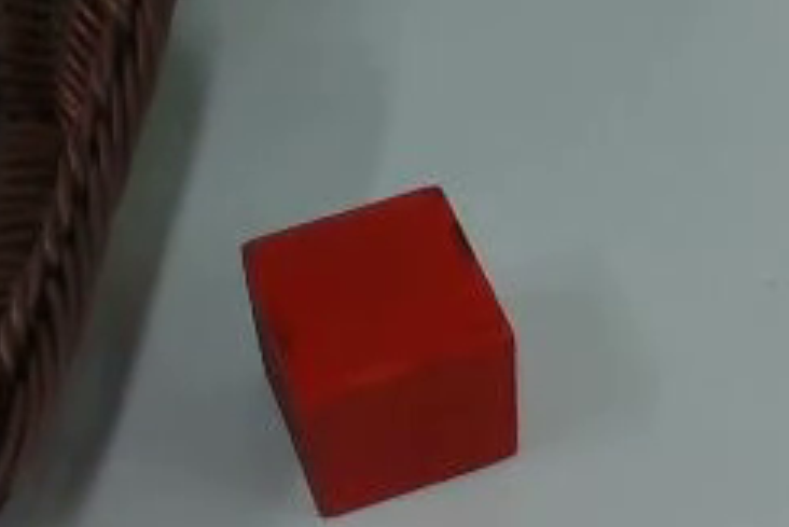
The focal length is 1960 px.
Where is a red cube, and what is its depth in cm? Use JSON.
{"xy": [383, 328], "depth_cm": 43.1}
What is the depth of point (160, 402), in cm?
48.2
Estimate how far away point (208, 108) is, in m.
0.545
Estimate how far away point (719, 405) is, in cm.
47.3
